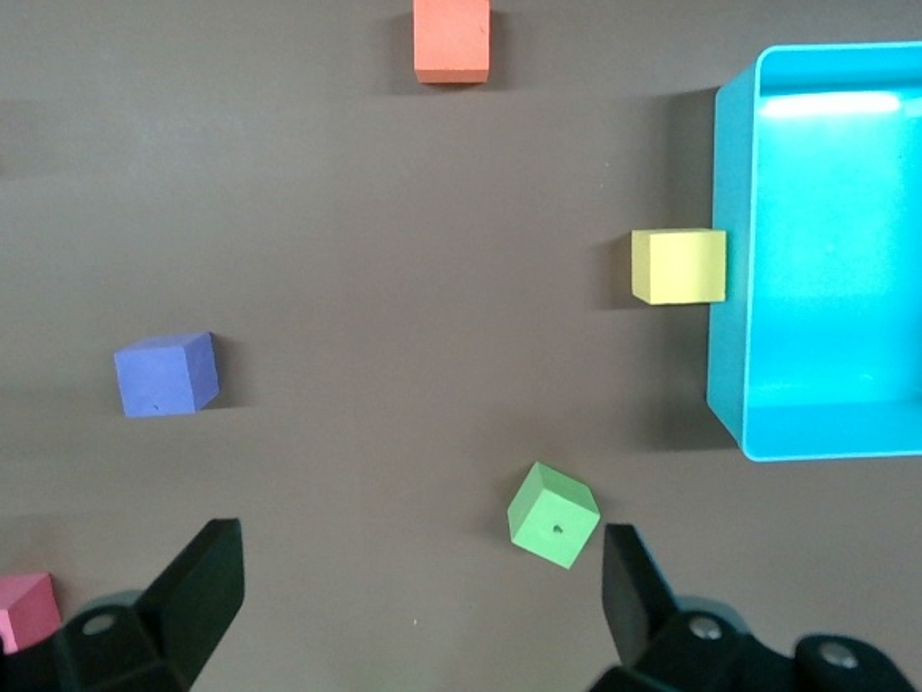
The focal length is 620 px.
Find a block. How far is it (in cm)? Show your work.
Pixel: (551, 513)
Edge pixels: (514, 496), (589, 534)
Apparent span = sqrt((589 - 514)^2 + (534 - 496)^2) = 84 px
Actual span ≈ 8.0 cm
Distance from the camera = focal length * actual span / apparent span = 620 * 8.0 / 84 = 59.0 cm
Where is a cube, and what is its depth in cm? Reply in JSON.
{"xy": [167, 373], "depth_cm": 52.7}
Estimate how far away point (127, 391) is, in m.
0.525
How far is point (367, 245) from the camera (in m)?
0.567
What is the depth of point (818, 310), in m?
0.582
